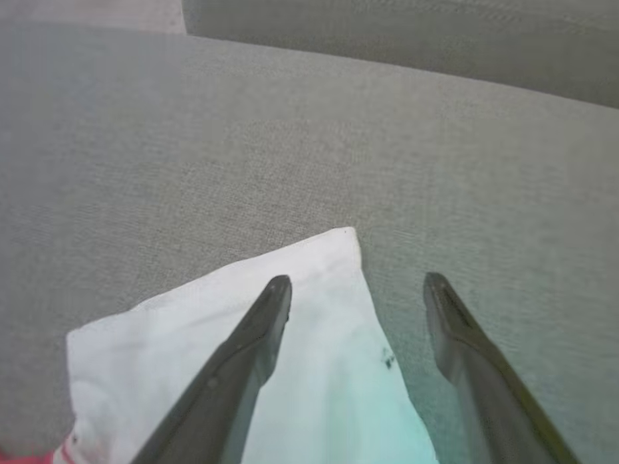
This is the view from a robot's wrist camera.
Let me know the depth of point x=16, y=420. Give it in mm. 162 mm
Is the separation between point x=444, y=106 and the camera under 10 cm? nope
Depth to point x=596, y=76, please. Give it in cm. 25.5 cm
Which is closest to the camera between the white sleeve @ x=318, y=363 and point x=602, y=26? the white sleeve @ x=318, y=363
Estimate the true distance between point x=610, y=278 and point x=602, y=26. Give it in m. 0.237 m
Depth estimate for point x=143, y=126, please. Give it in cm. 22.7 cm
